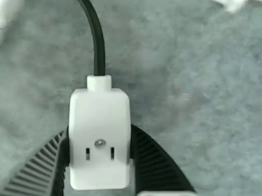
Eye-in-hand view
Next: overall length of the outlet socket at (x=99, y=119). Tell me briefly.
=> 5.7 centimetres or so.
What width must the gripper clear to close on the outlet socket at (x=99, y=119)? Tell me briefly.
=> Something like 3.1 centimetres.
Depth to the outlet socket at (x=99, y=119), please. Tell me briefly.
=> 10.9 centimetres or so.
